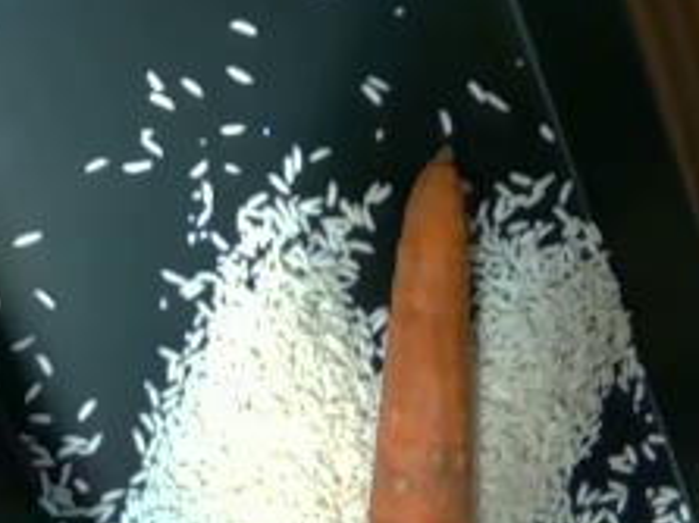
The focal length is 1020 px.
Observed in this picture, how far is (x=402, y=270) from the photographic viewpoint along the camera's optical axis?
0.867 ft

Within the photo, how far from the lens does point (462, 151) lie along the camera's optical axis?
0.275 meters

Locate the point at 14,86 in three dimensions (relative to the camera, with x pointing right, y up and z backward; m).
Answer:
(-0.084, 0.044, -0.249)

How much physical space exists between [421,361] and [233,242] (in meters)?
0.057

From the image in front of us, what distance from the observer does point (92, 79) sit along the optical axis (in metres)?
0.253

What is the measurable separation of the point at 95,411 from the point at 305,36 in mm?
112

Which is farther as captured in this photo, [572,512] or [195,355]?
[572,512]

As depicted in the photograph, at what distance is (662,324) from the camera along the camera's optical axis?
0.282 meters

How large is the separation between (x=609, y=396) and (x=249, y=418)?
10.2 cm

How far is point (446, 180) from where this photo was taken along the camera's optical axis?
0.866 feet

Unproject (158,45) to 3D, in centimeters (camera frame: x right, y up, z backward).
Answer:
(-4.9, 5.5, -25.5)

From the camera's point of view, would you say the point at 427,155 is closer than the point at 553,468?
Yes

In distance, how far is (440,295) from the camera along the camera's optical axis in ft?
0.857

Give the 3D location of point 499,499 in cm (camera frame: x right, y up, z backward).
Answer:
(4.2, -6.7, -29.1)

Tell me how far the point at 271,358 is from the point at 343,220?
4.1 centimetres

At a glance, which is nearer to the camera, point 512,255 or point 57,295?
point 57,295

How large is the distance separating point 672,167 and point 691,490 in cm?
10.4

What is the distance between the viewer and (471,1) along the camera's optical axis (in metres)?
0.270

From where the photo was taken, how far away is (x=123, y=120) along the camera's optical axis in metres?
0.256

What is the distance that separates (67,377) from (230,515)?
5.8cm

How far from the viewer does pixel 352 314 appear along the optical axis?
0.900 ft
